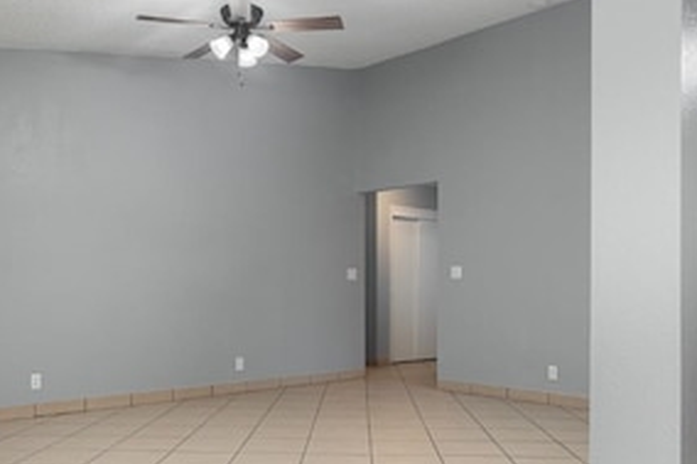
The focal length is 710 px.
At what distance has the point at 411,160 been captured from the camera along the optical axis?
7415mm

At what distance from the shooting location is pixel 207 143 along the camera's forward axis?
680 cm

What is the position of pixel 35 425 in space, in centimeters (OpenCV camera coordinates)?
(-247, 153, 537)

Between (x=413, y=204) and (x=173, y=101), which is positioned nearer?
(x=173, y=101)

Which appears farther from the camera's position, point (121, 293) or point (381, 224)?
point (381, 224)

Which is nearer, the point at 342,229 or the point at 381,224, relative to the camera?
the point at 342,229

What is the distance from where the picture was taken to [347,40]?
647 cm

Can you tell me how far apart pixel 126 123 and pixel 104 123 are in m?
0.20

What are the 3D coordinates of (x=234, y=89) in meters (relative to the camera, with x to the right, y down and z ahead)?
(-1.12, -1.35, 6.99)

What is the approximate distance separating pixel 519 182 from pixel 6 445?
4.71 m

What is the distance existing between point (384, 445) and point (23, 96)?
4.10m

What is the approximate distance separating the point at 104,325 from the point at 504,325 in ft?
11.9

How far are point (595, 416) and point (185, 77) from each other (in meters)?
5.05

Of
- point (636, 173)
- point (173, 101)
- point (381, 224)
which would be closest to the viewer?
point (636, 173)

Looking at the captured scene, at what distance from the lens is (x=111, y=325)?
6.15 m

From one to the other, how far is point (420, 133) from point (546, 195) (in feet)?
5.18

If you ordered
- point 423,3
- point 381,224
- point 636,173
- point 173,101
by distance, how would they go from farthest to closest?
point 381,224, point 173,101, point 423,3, point 636,173

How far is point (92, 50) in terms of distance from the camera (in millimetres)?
6158

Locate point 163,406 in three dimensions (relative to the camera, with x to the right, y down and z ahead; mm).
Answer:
(-1668, 1574, 6164)

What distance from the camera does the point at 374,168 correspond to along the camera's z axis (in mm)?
7704

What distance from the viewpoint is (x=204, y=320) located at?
6.65 m

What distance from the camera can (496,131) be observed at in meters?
6.70

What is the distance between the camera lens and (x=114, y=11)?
5.24 meters
